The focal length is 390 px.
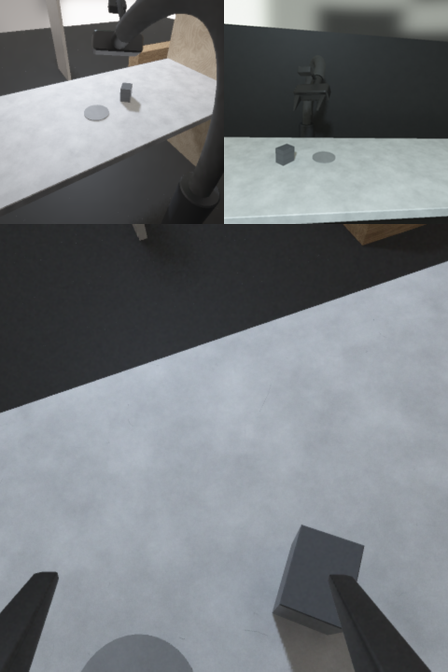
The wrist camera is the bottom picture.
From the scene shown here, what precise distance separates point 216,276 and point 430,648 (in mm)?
1322

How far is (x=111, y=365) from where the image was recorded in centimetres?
120.9

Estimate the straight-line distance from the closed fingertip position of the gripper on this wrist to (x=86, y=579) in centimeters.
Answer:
23.8

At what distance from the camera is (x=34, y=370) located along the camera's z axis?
1.212 m

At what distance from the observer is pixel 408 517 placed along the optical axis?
341 millimetres

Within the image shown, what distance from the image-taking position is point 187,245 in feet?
4.793

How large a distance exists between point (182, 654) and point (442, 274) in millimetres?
486

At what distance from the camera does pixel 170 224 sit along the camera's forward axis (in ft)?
4.998

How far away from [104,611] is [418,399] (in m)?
0.346

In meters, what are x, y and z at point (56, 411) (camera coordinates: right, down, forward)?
(-0.177, -0.039, 0.402)

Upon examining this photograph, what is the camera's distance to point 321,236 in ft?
4.747

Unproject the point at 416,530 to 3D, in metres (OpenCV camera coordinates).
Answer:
(0.158, 0.068, 0.335)

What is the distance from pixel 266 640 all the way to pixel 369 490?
15.3 centimetres

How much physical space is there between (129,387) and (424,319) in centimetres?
32.6

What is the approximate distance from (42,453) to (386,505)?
32.3 cm

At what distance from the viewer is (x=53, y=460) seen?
375mm

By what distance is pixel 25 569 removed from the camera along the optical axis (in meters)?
0.327

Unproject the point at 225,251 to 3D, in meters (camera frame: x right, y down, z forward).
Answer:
(0.003, -0.716, 1.434)

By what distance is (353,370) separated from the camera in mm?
413
